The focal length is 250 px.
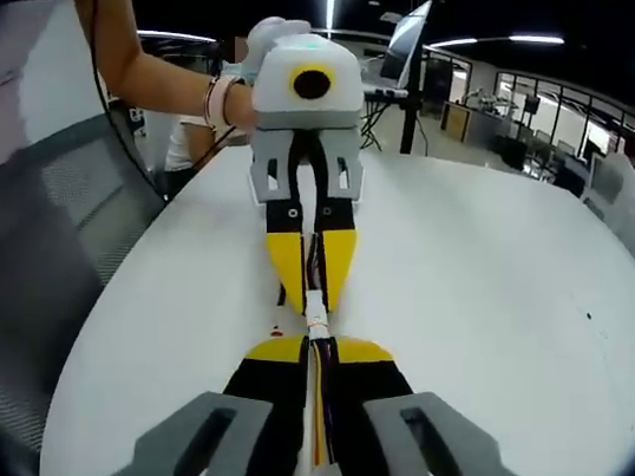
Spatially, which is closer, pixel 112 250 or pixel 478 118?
pixel 112 250

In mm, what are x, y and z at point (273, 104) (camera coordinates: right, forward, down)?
(-28, 143, -86)

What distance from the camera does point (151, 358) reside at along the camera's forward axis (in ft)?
0.48

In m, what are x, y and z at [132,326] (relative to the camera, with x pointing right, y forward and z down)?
(-0.162, 0.166, 0.081)

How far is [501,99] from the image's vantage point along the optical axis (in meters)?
3.31

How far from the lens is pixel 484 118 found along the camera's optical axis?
3447 mm

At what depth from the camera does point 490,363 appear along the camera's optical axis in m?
0.16

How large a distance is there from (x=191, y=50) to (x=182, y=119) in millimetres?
5578

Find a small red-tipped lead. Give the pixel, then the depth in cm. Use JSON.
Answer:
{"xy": [276, 331], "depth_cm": 18.5}

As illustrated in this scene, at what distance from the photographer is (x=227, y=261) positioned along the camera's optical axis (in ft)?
0.80

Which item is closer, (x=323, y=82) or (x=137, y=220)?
(x=323, y=82)

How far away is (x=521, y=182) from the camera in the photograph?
539mm

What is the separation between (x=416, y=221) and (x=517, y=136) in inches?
203.67

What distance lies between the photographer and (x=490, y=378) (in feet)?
0.47

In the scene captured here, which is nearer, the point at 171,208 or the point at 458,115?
the point at 171,208

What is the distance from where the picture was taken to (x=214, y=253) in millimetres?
251

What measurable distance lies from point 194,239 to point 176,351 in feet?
0.47

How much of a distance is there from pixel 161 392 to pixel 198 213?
24.1cm

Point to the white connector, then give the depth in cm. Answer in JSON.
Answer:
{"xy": [315, 321], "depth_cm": 13.3}
